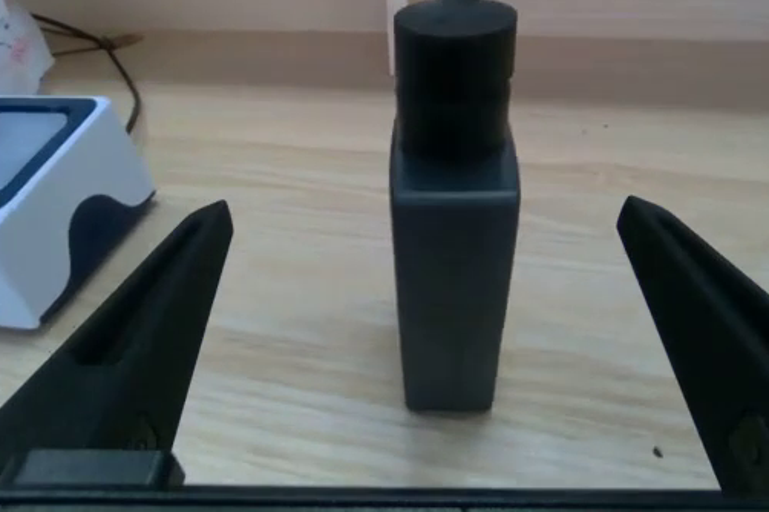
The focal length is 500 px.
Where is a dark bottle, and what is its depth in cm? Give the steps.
Location: (452, 152)
Edges: (391, 200), (518, 197)
Span in pixels = √((518 − 391)² + (200 − 197)²) = 127 px
True span ≈ 3.0 cm
Depth = focal length × true span ÷ span in pixels = 500 × 3.0 ÷ 127 = 11.8 cm
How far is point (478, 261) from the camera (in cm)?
13.2
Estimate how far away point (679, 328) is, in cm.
9.7
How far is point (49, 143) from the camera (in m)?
0.242
